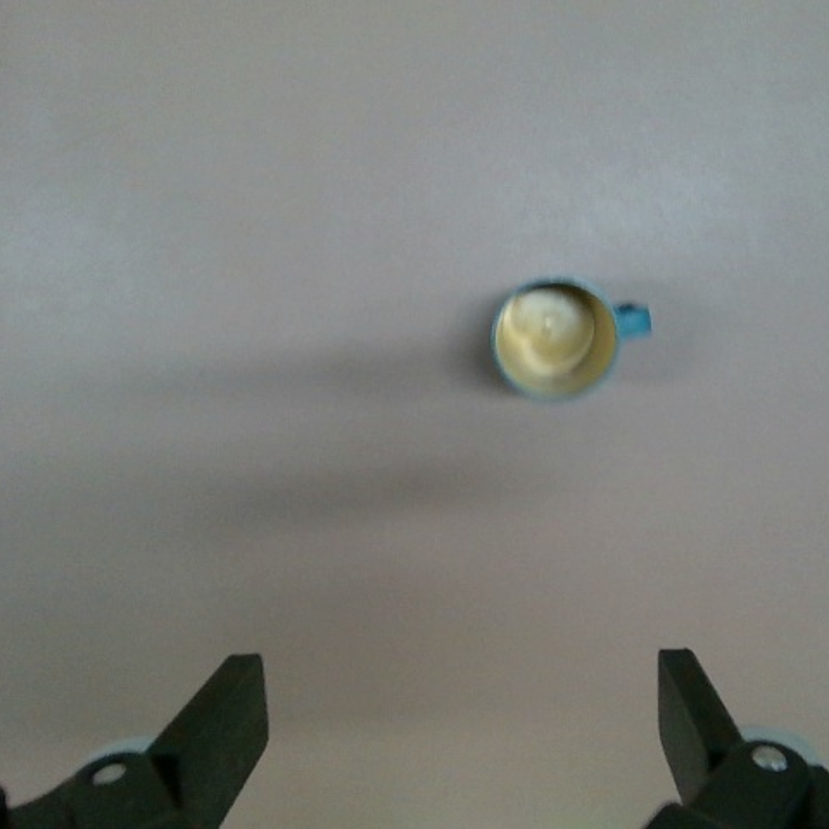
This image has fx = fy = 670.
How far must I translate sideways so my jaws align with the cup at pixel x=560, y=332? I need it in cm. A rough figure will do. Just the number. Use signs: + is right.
6
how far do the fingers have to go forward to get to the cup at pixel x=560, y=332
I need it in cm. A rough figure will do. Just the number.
38
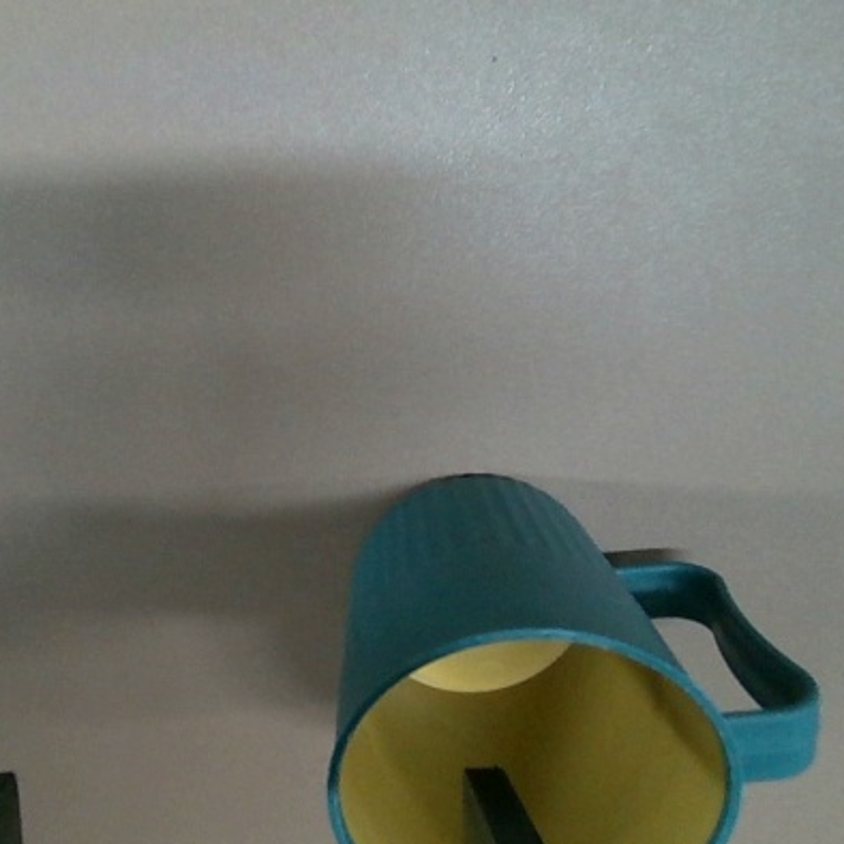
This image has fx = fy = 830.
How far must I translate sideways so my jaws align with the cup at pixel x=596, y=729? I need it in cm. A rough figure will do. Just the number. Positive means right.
9
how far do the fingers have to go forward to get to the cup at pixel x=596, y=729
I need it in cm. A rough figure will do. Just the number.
5
